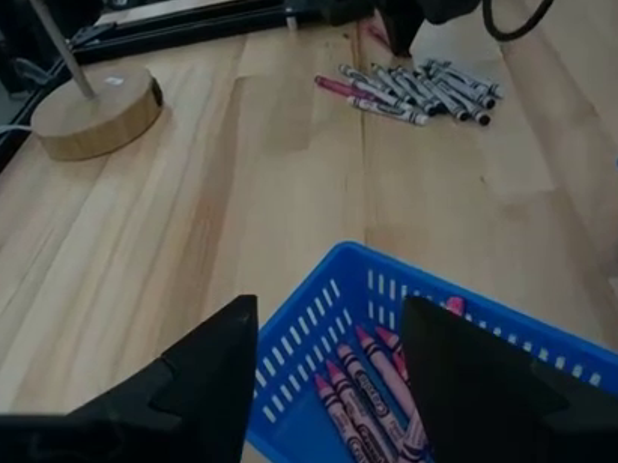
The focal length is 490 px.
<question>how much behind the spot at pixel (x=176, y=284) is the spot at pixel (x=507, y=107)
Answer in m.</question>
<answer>The spot at pixel (x=507, y=107) is 0.068 metres farther back.</answer>
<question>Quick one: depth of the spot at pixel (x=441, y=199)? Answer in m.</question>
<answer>It's about 0.357 metres away.</answer>
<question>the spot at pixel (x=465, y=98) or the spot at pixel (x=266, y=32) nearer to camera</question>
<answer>The spot at pixel (x=465, y=98) is the nearer one.</answer>
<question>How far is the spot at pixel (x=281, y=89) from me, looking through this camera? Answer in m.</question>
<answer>I'd estimate 0.512 metres.</answer>
